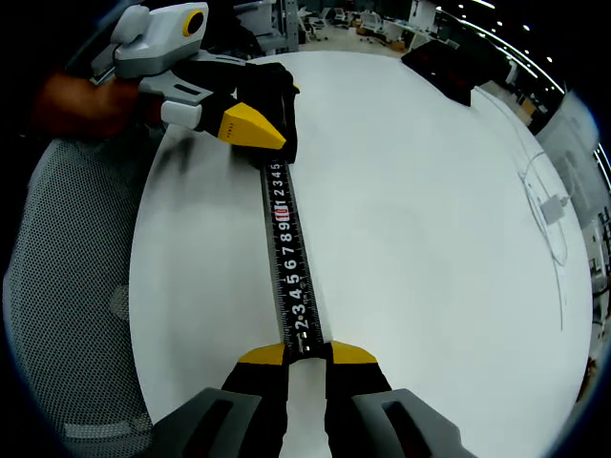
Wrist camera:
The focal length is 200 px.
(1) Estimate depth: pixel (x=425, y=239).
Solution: 151 millimetres
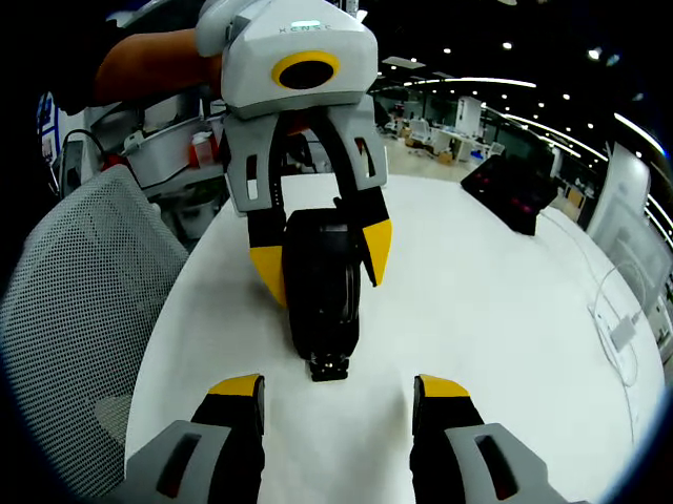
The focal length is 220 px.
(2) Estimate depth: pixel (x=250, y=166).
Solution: 120 millimetres
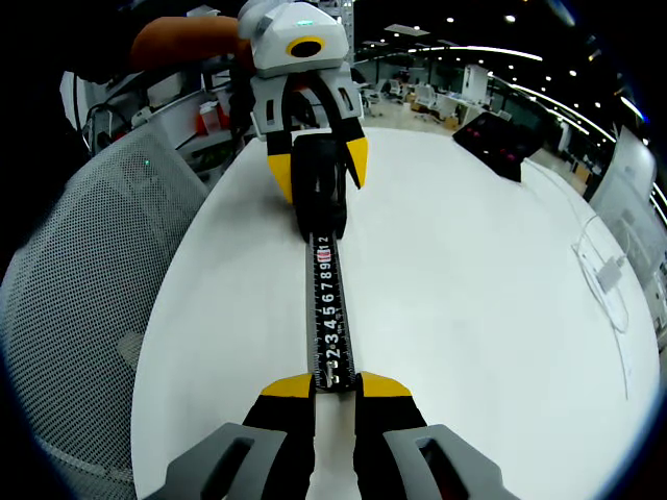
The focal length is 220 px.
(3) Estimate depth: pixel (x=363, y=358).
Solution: 134 millimetres
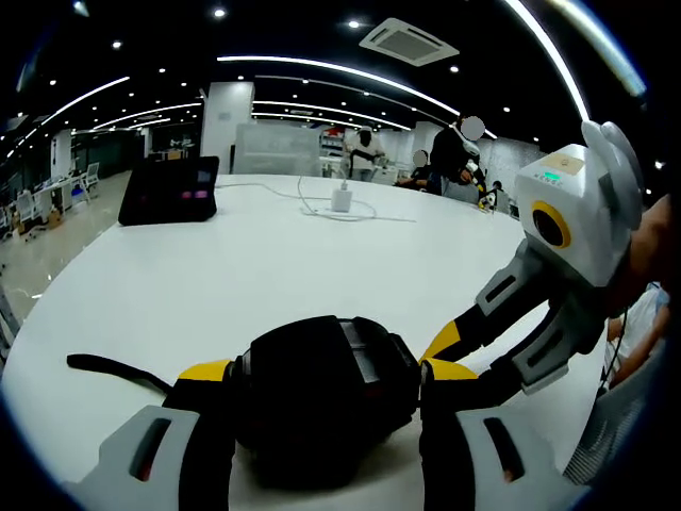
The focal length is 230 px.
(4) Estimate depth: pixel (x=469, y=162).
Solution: 1286 millimetres
